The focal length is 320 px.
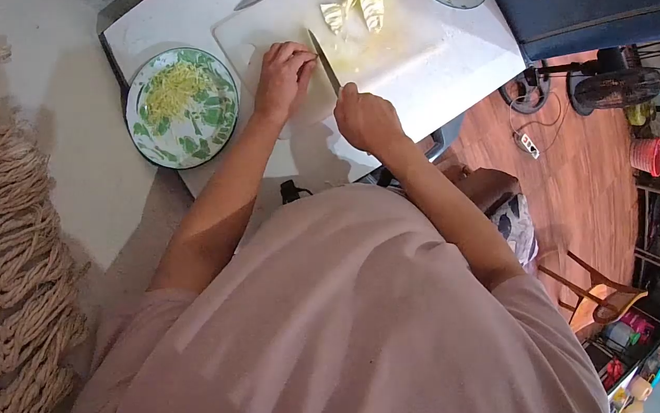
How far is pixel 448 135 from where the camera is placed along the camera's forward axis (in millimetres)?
641

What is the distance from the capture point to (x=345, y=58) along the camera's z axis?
540mm

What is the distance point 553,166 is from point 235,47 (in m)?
1.91

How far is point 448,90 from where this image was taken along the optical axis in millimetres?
600

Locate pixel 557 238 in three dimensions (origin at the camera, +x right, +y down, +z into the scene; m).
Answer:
(1.578, 0.272, 1.815)

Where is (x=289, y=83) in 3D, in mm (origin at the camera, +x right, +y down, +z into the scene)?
(-63, -193, 477)

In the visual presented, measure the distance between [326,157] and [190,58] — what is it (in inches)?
12.14

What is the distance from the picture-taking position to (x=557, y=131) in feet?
5.19

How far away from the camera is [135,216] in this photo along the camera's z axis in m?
0.40

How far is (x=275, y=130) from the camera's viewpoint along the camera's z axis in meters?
0.49

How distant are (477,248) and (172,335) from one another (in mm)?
368

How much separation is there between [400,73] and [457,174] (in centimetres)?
108.8

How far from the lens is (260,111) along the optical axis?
487 mm

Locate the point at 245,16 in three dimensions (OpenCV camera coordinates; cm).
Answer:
(-15.3, -34.6, 49.8)

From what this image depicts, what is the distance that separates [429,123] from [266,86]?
1.103ft

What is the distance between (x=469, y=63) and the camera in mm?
589

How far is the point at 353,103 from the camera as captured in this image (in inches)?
18.46

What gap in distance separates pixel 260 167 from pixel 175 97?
21.8 centimetres
